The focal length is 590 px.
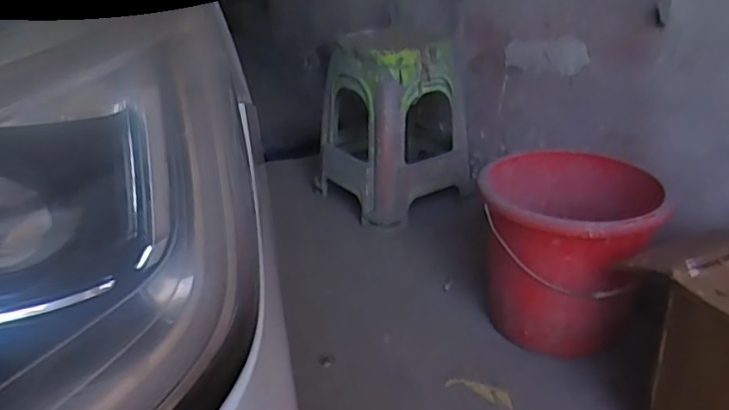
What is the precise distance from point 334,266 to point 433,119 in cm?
76.8

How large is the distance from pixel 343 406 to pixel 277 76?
1618 mm

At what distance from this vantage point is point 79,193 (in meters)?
0.257

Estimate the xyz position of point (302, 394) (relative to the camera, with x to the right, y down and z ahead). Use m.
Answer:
(-0.119, 0.363, 1.122)

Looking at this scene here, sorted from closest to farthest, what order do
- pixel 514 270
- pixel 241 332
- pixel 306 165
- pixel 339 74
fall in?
pixel 241 332
pixel 514 270
pixel 339 74
pixel 306 165

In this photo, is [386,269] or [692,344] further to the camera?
[386,269]

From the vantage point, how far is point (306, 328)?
4.117 feet

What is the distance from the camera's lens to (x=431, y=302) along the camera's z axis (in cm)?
138.0

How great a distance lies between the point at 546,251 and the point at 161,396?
958 mm

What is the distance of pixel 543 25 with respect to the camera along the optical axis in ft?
4.974

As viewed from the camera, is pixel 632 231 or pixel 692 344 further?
pixel 632 231

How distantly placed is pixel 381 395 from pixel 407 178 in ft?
2.339

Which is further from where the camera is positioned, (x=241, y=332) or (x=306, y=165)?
(x=306, y=165)

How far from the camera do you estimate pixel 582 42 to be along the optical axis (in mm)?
1420

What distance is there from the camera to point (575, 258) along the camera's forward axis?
3.531 ft

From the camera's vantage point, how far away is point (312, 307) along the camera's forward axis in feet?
4.318

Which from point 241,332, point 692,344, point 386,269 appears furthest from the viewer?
point 386,269

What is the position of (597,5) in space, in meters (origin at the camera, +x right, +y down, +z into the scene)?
(0.533, -0.456, 1.344)

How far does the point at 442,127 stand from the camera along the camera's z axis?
201.2cm

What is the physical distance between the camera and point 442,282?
1.459m

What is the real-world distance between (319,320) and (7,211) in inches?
41.99

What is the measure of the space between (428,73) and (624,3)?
1.739 ft

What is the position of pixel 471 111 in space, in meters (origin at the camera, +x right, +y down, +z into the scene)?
(0.339, -0.295, 1.855)
